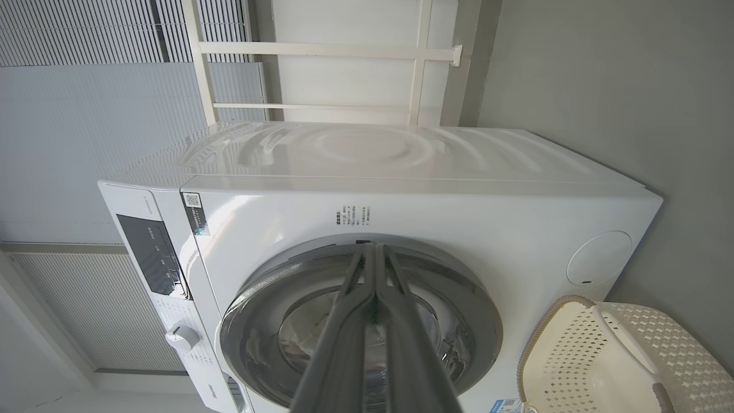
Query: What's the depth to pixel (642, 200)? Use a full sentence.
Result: The picture puts pixel (642, 200) at a depth of 33.0 cm.
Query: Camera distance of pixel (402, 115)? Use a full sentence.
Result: From where the picture was taken, pixel (402, 115) is about 107.6 cm away.
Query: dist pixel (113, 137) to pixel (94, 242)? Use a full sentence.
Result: Measured in 3D, the distance from pixel (113, 137) to pixel (94, 242) is 61.9 cm.
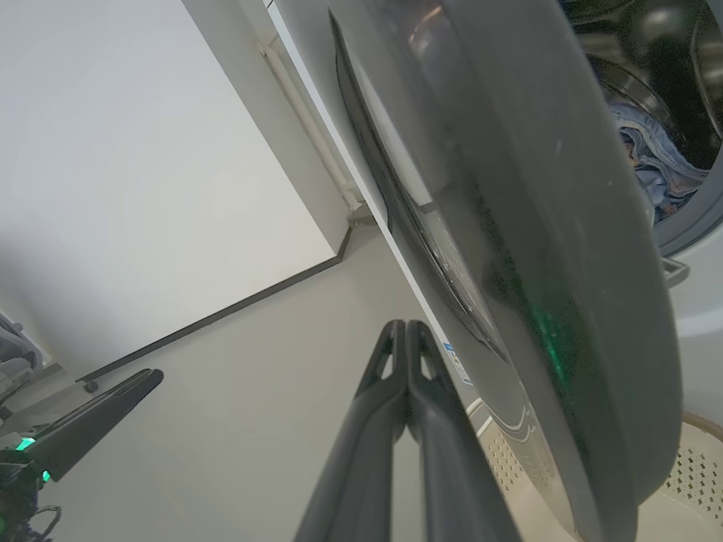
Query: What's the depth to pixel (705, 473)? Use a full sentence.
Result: The picture puts pixel (705, 473) at a depth of 32.7 cm.
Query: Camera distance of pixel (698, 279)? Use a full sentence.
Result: From where the picture was taken, pixel (698, 279) is about 28.3 cm away.
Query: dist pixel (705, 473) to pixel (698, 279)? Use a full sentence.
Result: Measured in 3D, the distance from pixel (705, 473) to pixel (698, 279) is 21.0 cm.
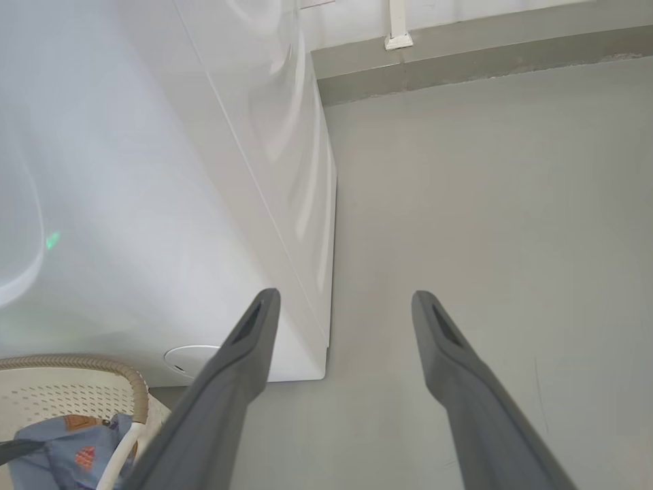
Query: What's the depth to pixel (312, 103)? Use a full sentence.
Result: The picture puts pixel (312, 103) at a depth of 47.0 cm.
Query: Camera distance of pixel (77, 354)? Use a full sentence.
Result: From where the picture was taken, pixel (77, 354) is about 32.4 cm away.
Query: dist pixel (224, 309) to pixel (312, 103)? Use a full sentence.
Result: Measured in 3D, the distance from pixel (224, 309) to pixel (312, 103) is 33.6 cm.
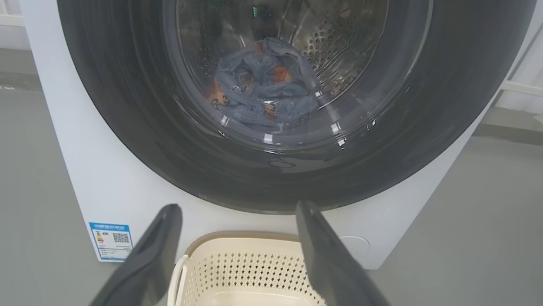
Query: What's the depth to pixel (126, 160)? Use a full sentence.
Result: The picture puts pixel (126, 160) at a depth of 38.3 cm.
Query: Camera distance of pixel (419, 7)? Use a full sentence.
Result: From where the picture was taken, pixel (419, 7) is about 32.9 cm away.
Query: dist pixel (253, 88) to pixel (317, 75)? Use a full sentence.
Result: Measured in 3D, the distance from pixel (253, 88) to pixel (317, 75) is 10.1 cm.
